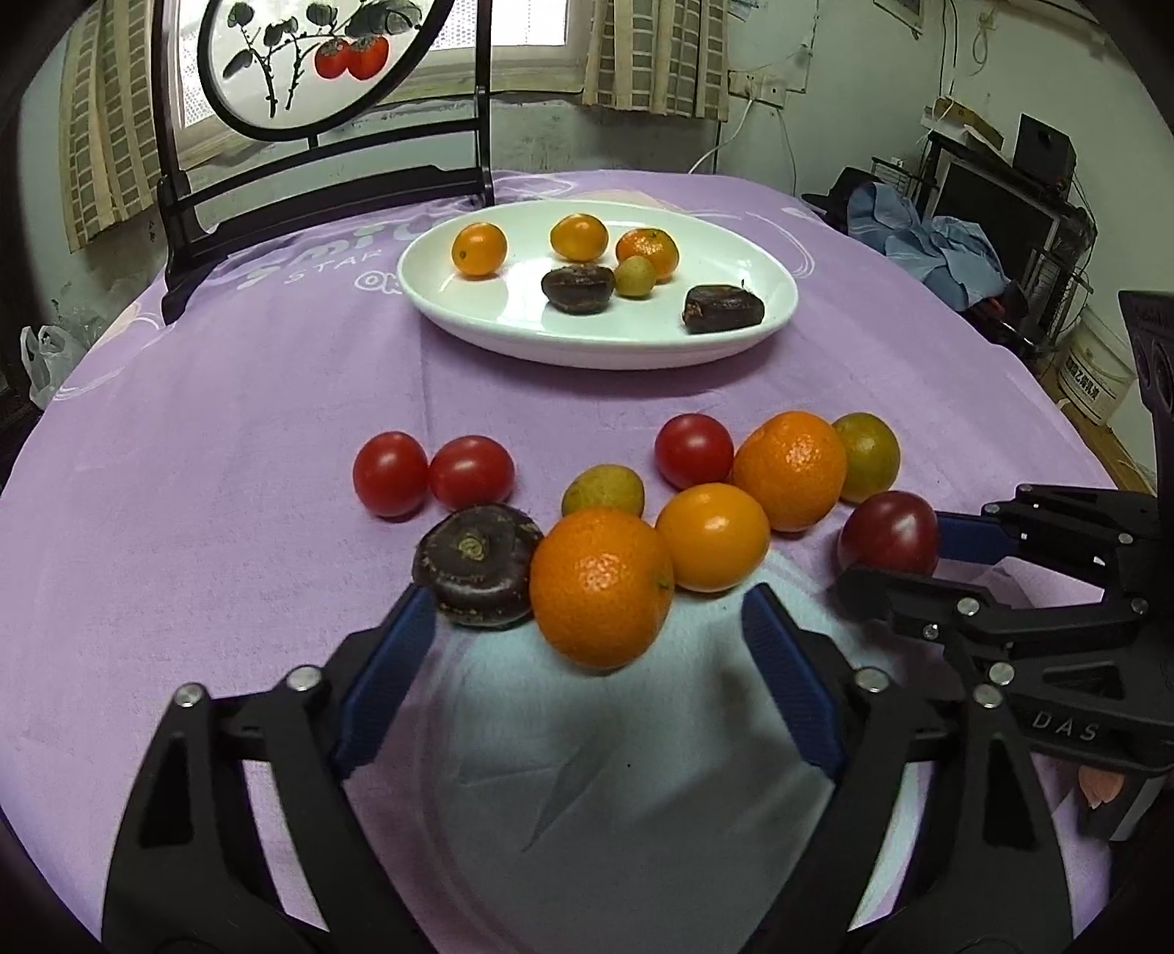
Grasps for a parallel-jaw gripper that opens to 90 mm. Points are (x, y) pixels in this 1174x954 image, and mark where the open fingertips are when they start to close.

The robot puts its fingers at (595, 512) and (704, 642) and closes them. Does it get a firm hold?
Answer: Yes

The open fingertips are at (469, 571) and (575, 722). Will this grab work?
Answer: No

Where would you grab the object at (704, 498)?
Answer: [[547, 503], [693, 707]]

